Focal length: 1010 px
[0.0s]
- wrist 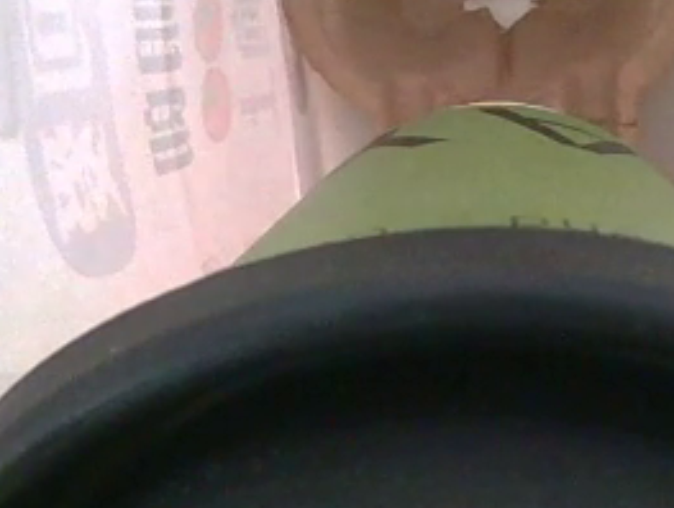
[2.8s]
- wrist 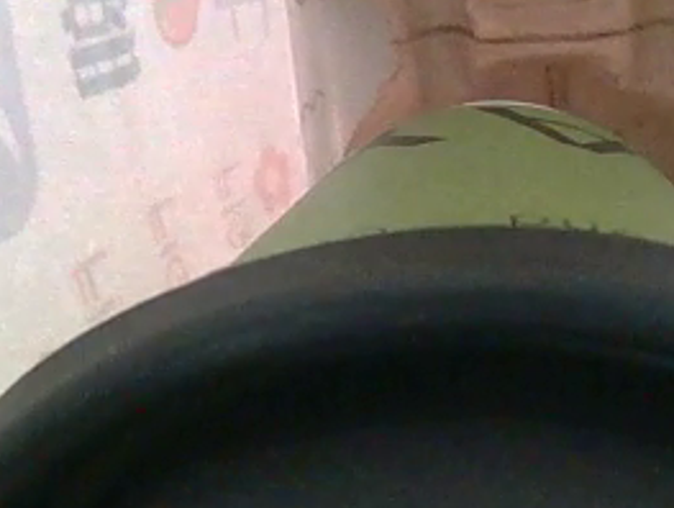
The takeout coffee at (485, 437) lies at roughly 0.058 meters from the camera.
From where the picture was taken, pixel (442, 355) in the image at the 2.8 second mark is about 0.061 meters away.
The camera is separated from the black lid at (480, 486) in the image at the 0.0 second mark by 0.055 meters.
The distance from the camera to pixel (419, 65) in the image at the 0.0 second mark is 0.268 meters.
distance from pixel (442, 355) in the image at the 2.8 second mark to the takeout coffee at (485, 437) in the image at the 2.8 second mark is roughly 0.006 meters
